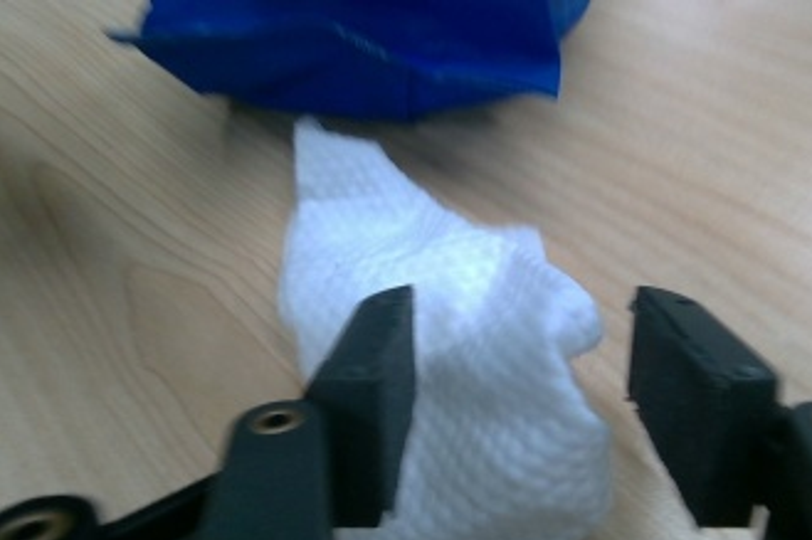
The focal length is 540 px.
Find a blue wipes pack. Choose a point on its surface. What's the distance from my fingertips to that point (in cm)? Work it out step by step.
Where the fingertips would meet: pixel (521, 327), depth: about 11.2 cm
Blue wipes pack: pixel (354, 48), depth: about 13.1 cm
Ahead = object depth - fingertip depth = 13.1 - 11.2 = 1.9 cm
Right of the fingertips: about -4.0 cm
Down from the fingertips: about -6.7 cm
Straight-line distance = sqrt(ahead^2 + right^2 + down^2) = sqrt(1.9^2 + (-4.0)^2 + (-6.7)^2) = 8.0 cm
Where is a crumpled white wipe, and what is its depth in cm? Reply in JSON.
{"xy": [465, 371], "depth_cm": 9.5}
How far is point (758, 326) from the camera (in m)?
0.130
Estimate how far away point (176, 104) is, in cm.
18.2
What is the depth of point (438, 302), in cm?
10.2
